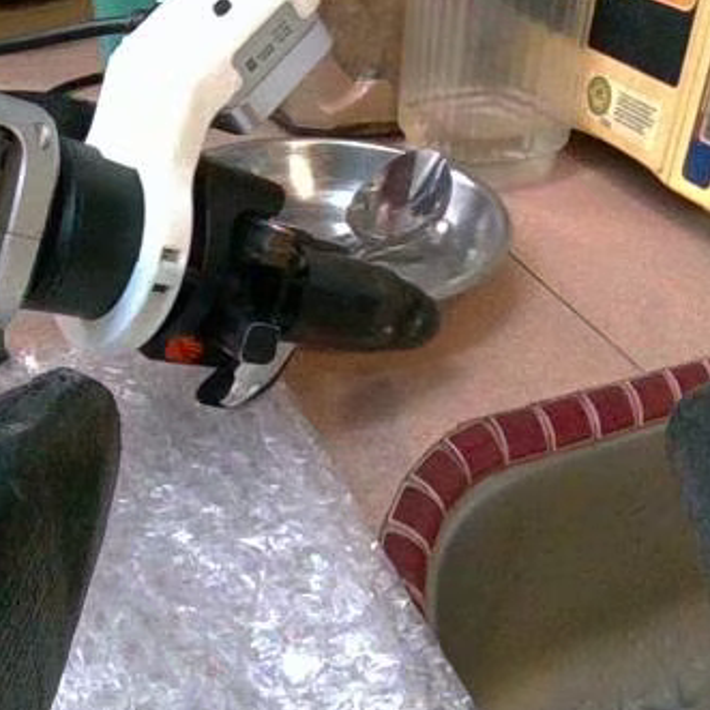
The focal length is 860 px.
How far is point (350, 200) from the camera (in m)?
0.422
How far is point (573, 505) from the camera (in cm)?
32.3
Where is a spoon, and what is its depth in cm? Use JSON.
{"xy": [406, 198], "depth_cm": 38.9}
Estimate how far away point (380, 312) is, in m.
0.276
